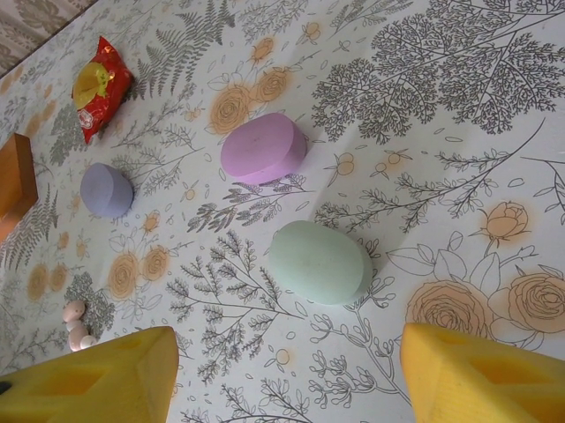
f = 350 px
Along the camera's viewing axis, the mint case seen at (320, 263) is 7.2 inches out.
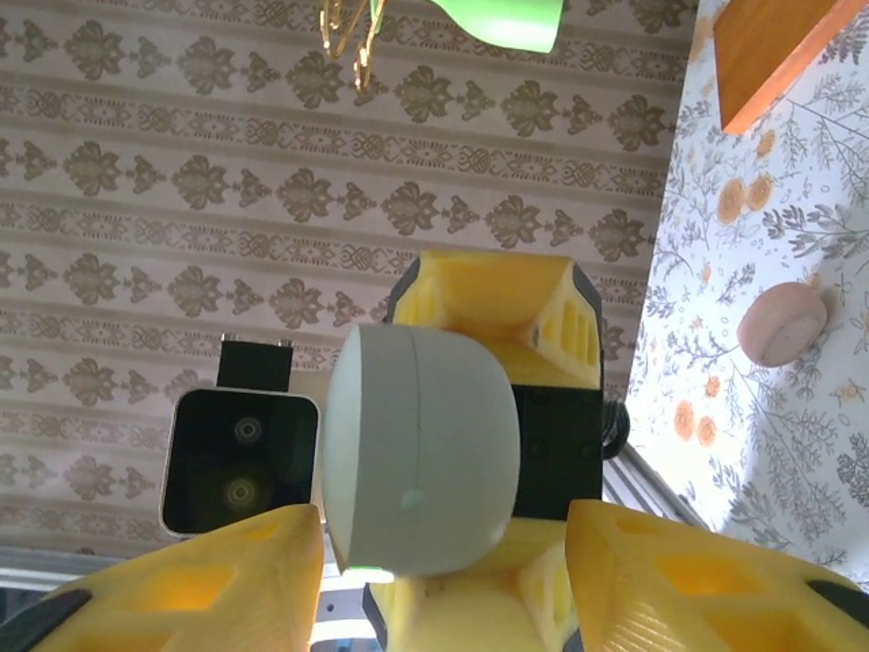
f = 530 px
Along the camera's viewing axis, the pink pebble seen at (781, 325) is 13.0 inches out.
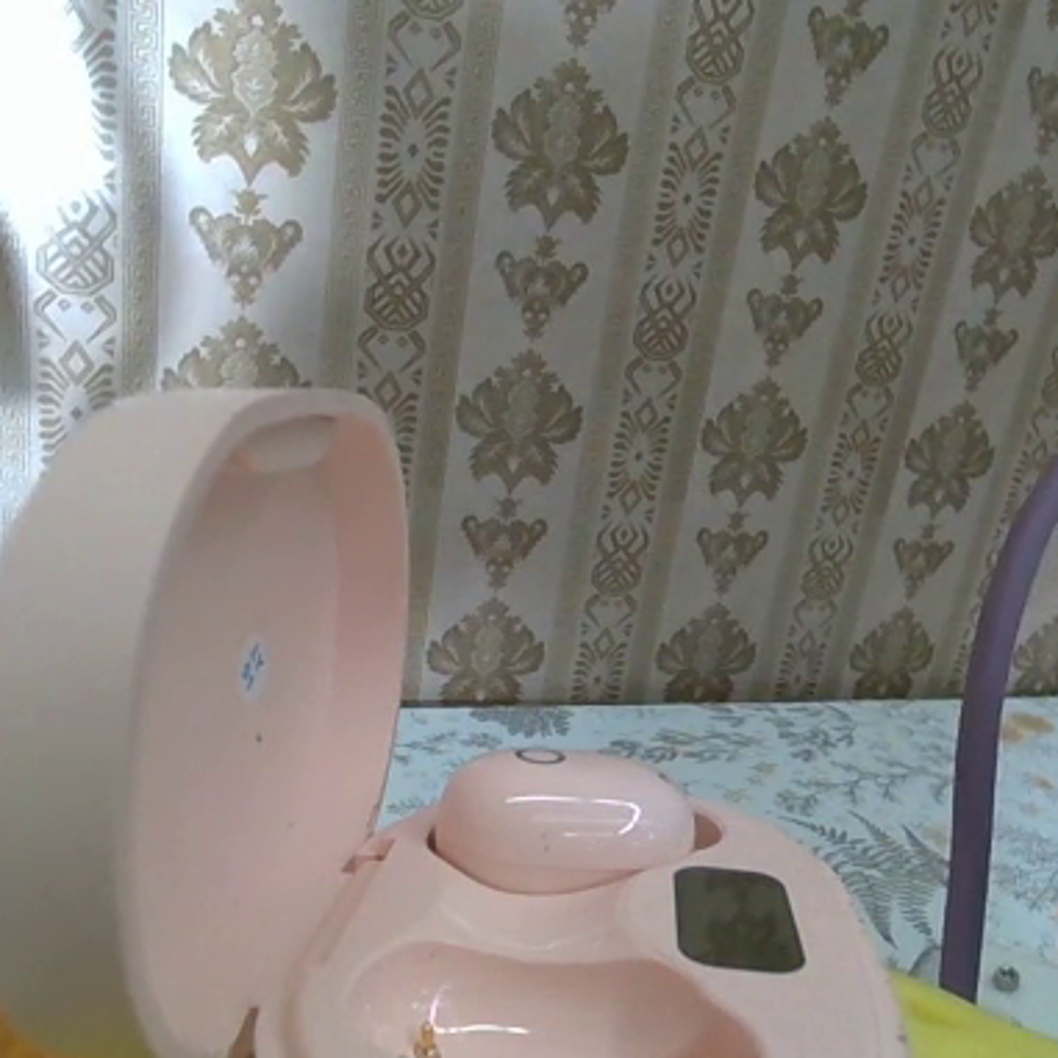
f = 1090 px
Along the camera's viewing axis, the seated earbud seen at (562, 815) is 3.2 inches out.
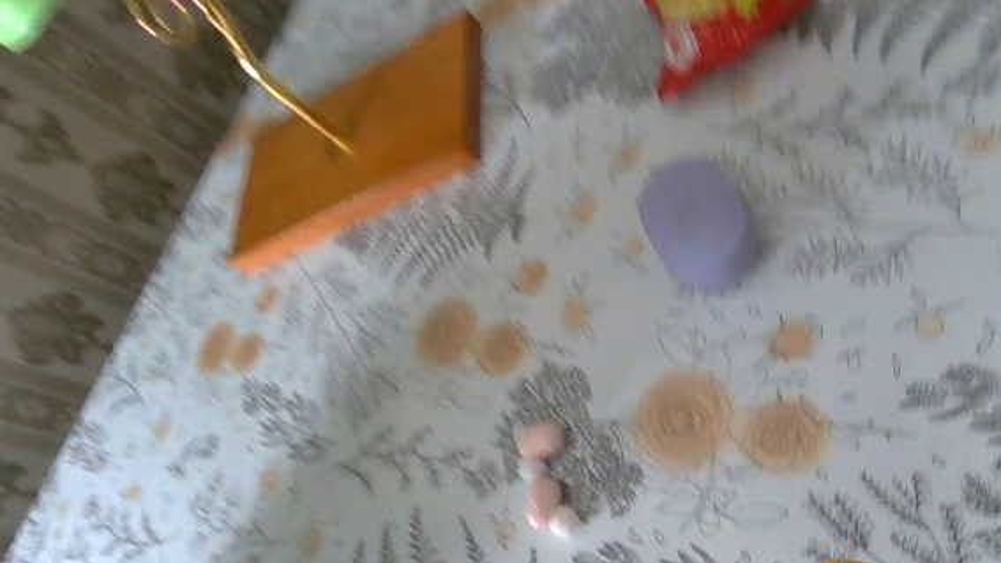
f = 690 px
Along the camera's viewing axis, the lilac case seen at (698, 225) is 11.0 inches out.
